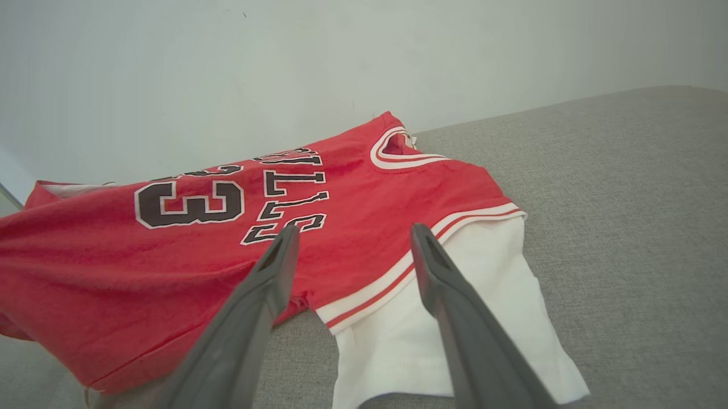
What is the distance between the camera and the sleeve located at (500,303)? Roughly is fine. 6 in
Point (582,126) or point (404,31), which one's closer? Point (582,126)
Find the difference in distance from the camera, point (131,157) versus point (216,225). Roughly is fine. 20 in
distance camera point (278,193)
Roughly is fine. 11 in
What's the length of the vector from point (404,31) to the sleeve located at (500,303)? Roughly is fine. 21 in
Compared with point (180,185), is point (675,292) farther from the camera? No
